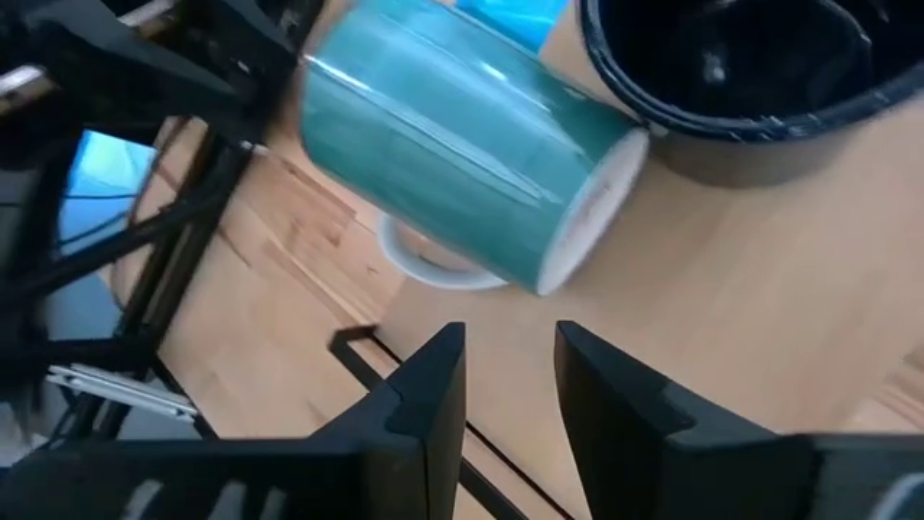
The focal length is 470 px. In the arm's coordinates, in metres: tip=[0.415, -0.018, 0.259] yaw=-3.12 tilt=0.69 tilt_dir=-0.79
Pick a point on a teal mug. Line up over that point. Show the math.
Teal mug: at (495, 159)
Spot straight below the gripper: (625, 330)
Gap right in the image: about -0.020 m
Gap up in the image: about 0.055 m
Image right, in the arm's axes = (cos(yaw), sin(yaw)) = (cos(-3.12), sin(-3.12)) = (-1.000, -0.022)
Image up, in the arm's axes = (-sin(yaw), cos(yaw)) = (0.022, -1.000)
Move = gap right * image right + gap up * image up = -0.020 * (-1.000, -0.022) + 0.055 * (0.022, -1.000) = (0.021, -0.055) m
Target = tip + move = (0.415, -0.018) + (0.021, -0.055) = (0.436, -0.073) m
Distance to move = sqrt(0.021^2 + (-0.055)^2) = 0.059 m
Lined up before moving (within 0.02 m)? 0.059 >= 0.02, so no
